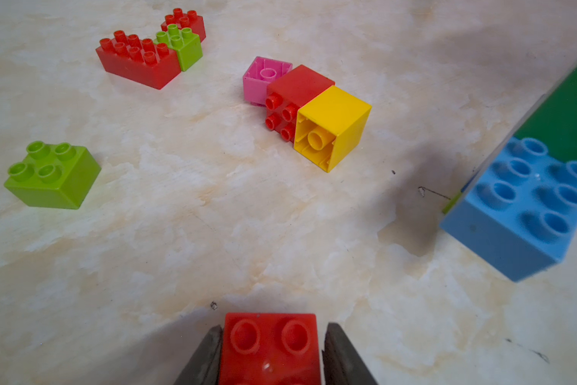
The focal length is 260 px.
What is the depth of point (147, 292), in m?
0.127
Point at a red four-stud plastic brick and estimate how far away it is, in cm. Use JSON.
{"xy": [192, 21], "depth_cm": 25.7}
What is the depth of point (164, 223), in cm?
14.9
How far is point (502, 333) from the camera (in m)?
0.122
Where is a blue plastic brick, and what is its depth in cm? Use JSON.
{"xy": [516, 216], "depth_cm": 8.9}
